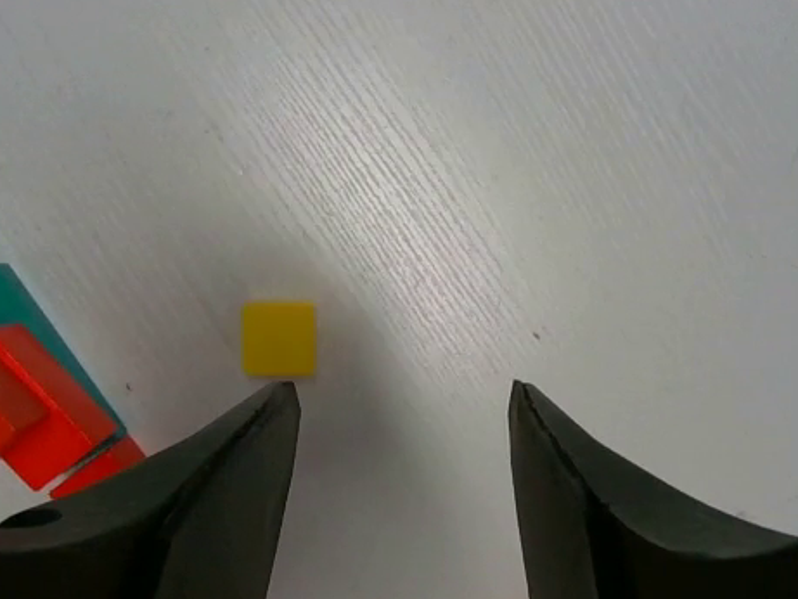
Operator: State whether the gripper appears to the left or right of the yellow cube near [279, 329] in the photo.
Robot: Right.
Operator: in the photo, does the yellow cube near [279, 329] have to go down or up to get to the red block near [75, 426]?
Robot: Down.
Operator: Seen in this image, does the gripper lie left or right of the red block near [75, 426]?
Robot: Right.
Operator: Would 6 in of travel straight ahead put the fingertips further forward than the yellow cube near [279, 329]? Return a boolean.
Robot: True
